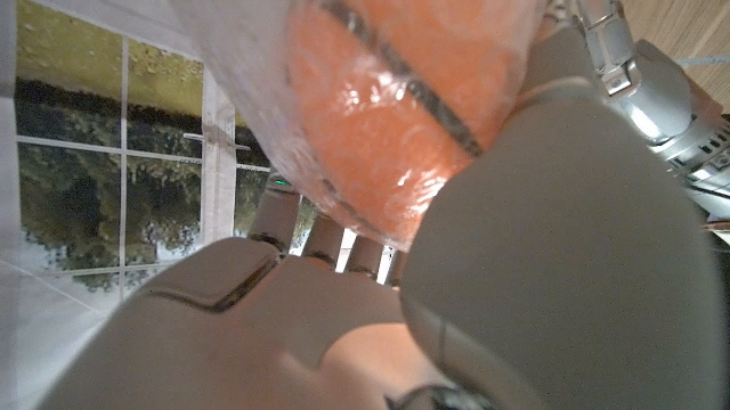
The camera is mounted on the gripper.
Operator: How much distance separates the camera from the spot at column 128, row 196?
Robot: about 30.1 cm
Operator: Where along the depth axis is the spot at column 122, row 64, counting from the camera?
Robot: about 29.1 cm
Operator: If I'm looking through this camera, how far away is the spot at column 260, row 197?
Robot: about 39.5 cm
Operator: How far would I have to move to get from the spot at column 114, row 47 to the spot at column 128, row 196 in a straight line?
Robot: about 15.5 cm
